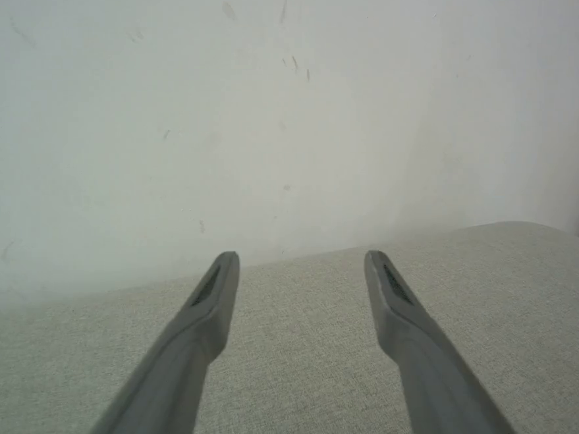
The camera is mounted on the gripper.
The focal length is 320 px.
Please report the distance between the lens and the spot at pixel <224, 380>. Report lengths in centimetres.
About 21.7 cm.
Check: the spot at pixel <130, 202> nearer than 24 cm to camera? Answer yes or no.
No.
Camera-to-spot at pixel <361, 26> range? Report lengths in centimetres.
About 42.3 cm.
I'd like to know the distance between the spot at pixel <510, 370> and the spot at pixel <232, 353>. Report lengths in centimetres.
About 19.6 cm.
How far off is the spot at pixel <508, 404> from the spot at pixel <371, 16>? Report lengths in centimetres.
About 45.3 cm.
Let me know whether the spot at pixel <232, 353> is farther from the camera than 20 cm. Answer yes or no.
Yes.
